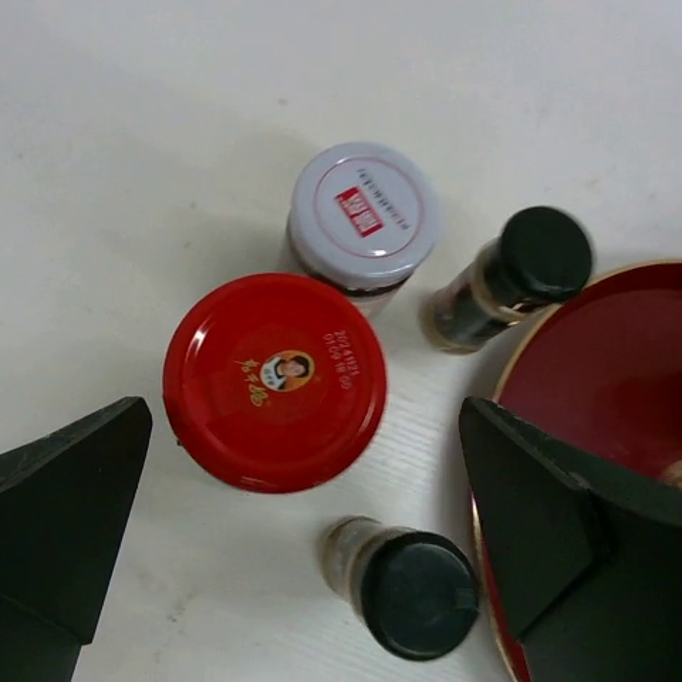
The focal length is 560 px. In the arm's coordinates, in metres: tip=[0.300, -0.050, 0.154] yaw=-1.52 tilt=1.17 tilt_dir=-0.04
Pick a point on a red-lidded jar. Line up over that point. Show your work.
Red-lidded jar: pixel (276, 384)
Where the gripper would land: (297, 416)
Error right in the image ~ -0.007 m
Error up in the image ~ 0.009 m
Image right, in the arm's axes = (cos(yaw), sin(yaw)) = (cos(-1.52), sin(-1.52)) = (0.051, -0.999)
Image up, in the arm's axes = (-sin(yaw), cos(yaw)) = (0.999, 0.051)
Move = error right * image right + error up * image up = -0.007 * (0.051, -0.999) + 0.009 * (0.999, 0.051) = (0.009, 0.007) m
New position = tip + move = (0.300, -0.050) + (0.009, 0.007) = (0.309, -0.043) m
Distance to move = sqrt(0.009**2 + 0.007**2) = 0.011 m
Lined up to begin with (within 0.02 m)? 0.011 < 0.02, so yes
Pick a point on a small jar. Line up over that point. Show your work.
Small jar: pixel (364, 223)
Where the gripper would land: (297, 416)
Error right in the image ~ 0.032 m
Error up in the image ~ 0.083 m
Image right, in the arm's axes = (cos(yaw), sin(yaw)) = (cos(-1.52), sin(-1.52)) = (0.051, -0.999)
Image up, in the arm's axes = (-sin(yaw), cos(yaw)) = (0.999, 0.051)
Move = error right * image right + error up * image up = 0.032 * (0.051, -0.999) + 0.083 * (0.999, 0.051) = (0.085, -0.028) m
New position = tip + move = (0.300, -0.050) + (0.085, -0.028) = (0.385, -0.078) m
Distance to move = sqrt(0.085**2 + (-0.028)**2) = 0.089 m
Lined up to begin with (within 0.02 m)? 0.089 >= 0.02, so no
